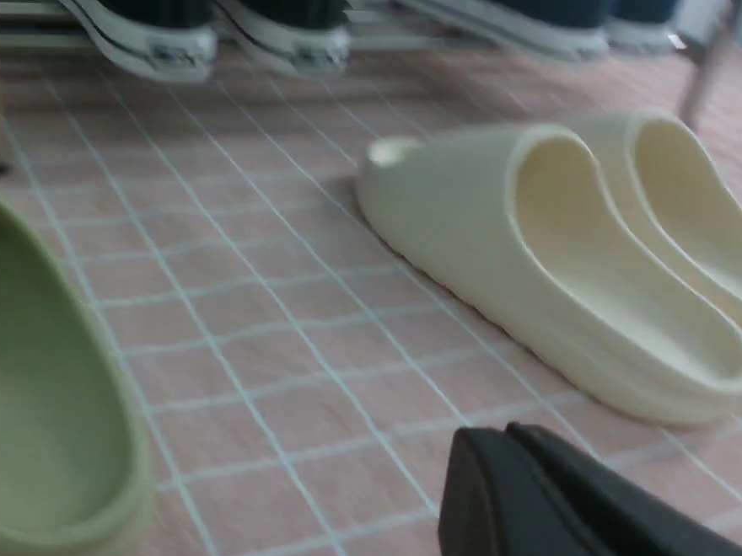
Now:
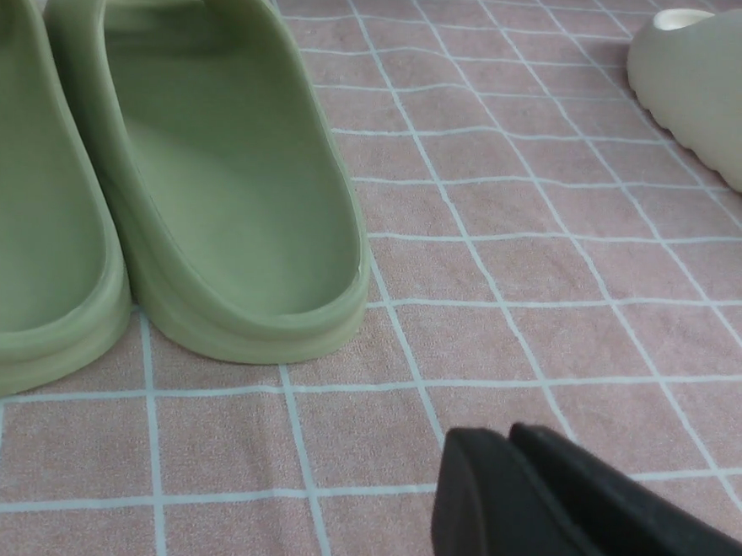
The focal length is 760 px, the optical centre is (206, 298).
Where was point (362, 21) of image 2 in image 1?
[118, 186]
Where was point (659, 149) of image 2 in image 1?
[398, 273]
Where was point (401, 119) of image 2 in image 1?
[168, 280]
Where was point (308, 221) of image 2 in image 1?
[85, 414]
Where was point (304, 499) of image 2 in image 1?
out of view
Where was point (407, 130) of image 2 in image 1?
[175, 291]
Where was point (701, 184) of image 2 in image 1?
[436, 303]
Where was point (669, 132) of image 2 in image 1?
[402, 257]
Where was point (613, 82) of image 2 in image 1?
[350, 214]
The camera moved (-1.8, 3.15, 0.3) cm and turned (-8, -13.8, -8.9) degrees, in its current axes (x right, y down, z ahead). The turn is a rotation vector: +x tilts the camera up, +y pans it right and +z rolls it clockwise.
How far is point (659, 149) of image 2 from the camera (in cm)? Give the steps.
In image 1: (398, 273)
Lens distortion: small
Without the rotation = (398, 273) rotated by (8, 13.8, 8.9) degrees = (624, 207)
Shift in y = 207 - 149 = 58 px
Pixels from centre = 207 - 298 = -91 px
Depth = (focal length * move down - pixels from centre * move ahead) / shift = (760 * 3.15 - (-91) * 0.3) / 58 = (2394 - (-27.3)) / 58 = 2421.3 / 58 = 41.7 cm
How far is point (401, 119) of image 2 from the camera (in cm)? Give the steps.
In image 1: (168, 280)
Lens distortion: small
Without the rotation = (168, 280) rotated by (8, 13.8, 8.9) degrees = (365, 180)
Shift in y = 180 - 119 = 61 px
Pixels from centre = 180 - 298 = -118 px
Depth = (focal length * move down - pixels from centre * move ahead) / shift = (760 * 3.15 - (-118) * 0.3) / 61 = (2394 - (-35.4)) / 61 = 2429.4 / 61 = 39.8 cm
